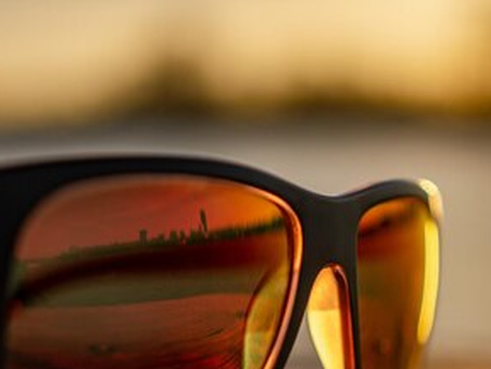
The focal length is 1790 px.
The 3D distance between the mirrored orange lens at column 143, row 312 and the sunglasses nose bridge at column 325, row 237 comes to 50 millimetres.
